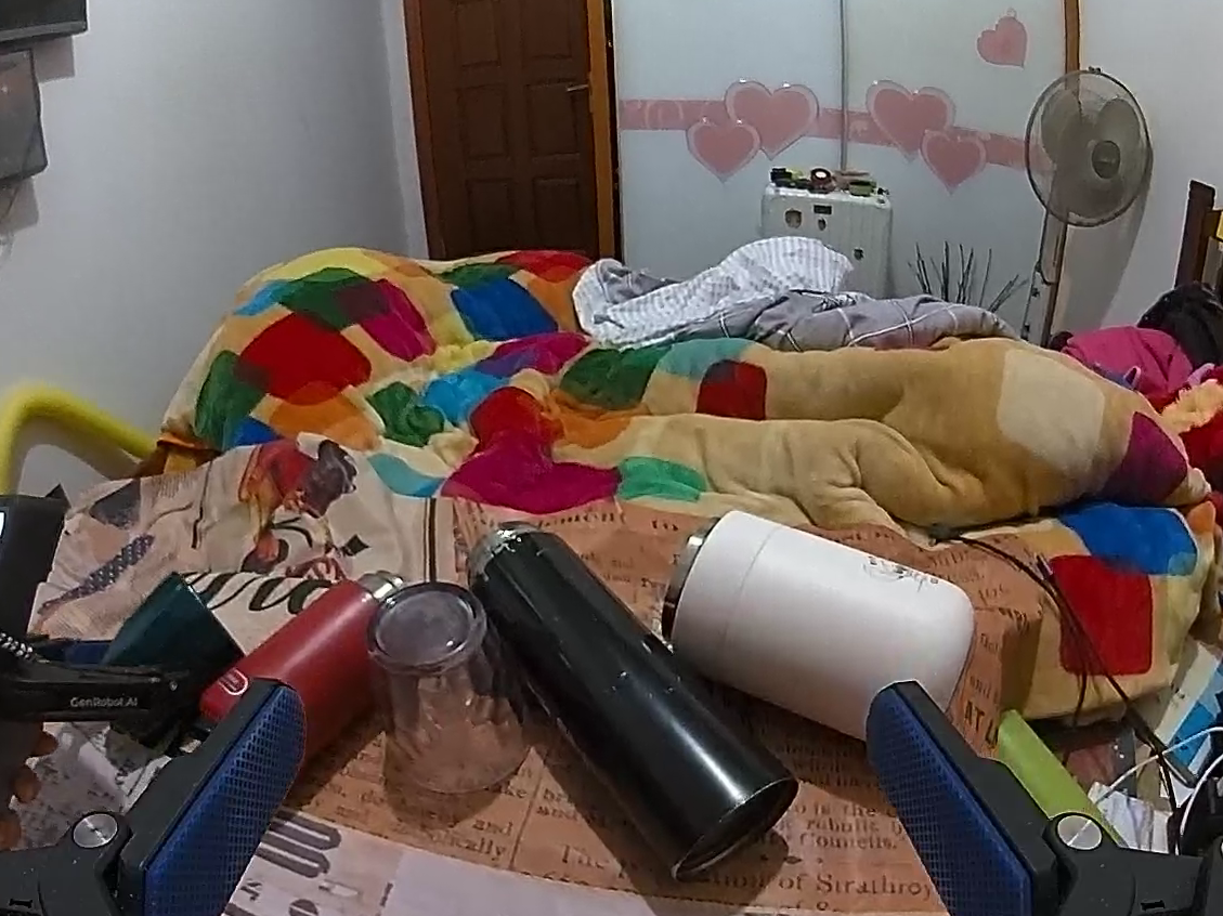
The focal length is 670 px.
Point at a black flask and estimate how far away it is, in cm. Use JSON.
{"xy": [627, 695], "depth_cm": 25.5}
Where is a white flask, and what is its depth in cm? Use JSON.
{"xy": [817, 615], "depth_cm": 26.3}
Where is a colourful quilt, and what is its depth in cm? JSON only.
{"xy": [600, 404], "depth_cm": 77.1}
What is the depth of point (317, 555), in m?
0.52
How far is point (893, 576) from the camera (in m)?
0.26
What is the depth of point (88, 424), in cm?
115.3
